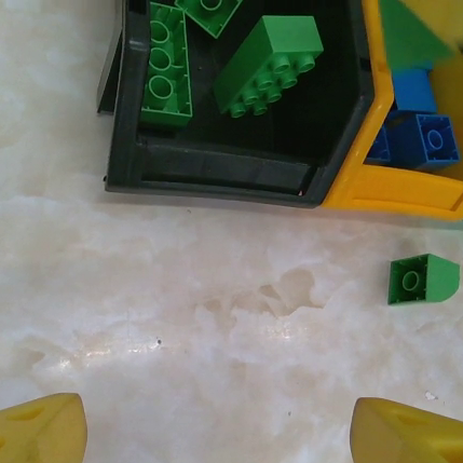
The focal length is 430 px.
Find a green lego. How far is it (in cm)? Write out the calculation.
Position in the image: (283, 45)
Edge pixels: (241, 45), (293, 85)
Span in the image = sqrt((293 - 241)^2 + (85 - 45)^2) = 66 px
Real span: about 3.4 cm
Distance from the camera = focal length * real span / span in the image = 430 * 3.4 / 66 = 22.2 cm
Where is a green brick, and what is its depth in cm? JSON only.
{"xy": [165, 107], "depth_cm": 22.3}
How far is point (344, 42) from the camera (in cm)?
21.2
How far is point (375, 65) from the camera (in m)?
0.21
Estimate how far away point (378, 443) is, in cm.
8.0
